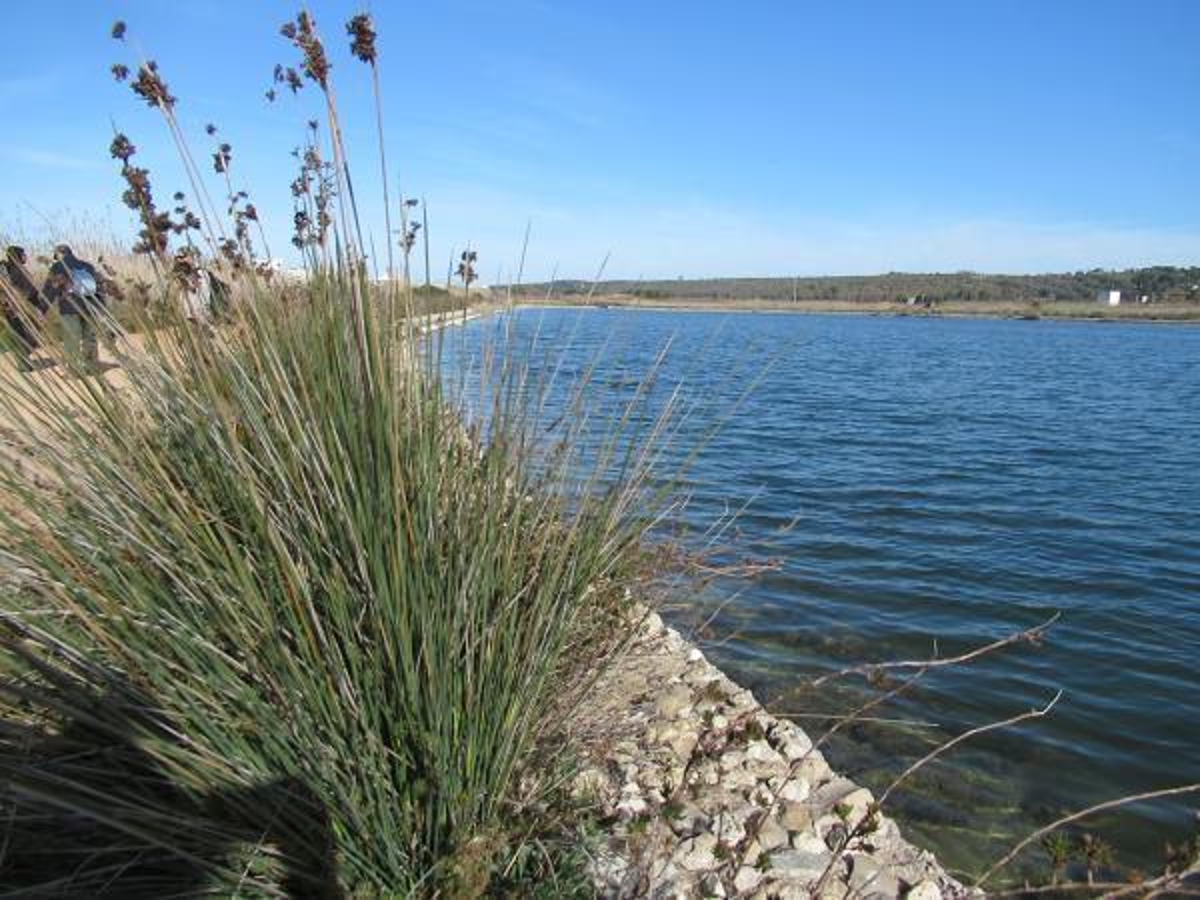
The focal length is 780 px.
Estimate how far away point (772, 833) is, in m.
3.016
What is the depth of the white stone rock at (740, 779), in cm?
326.4
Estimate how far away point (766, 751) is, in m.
3.518
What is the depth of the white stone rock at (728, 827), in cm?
292.7
